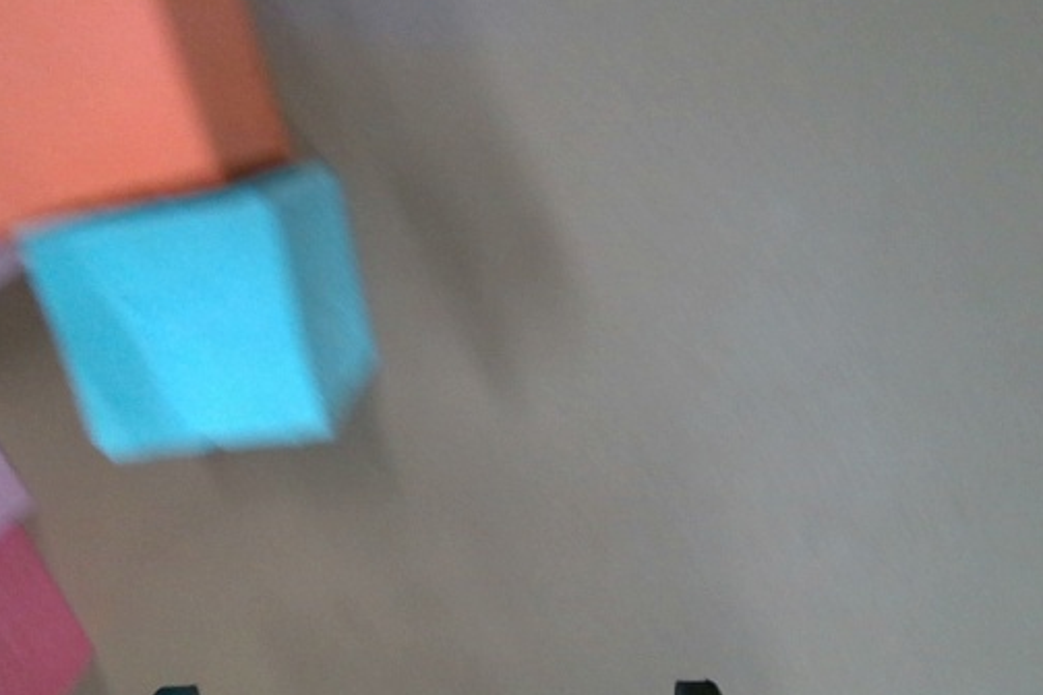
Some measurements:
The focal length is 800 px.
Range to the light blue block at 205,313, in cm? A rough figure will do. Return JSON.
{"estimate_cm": 18}
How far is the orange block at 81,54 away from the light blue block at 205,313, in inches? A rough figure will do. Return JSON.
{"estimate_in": 2}
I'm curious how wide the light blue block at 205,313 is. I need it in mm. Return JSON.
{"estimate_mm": 81}
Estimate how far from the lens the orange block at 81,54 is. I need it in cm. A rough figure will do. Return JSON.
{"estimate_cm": 17}
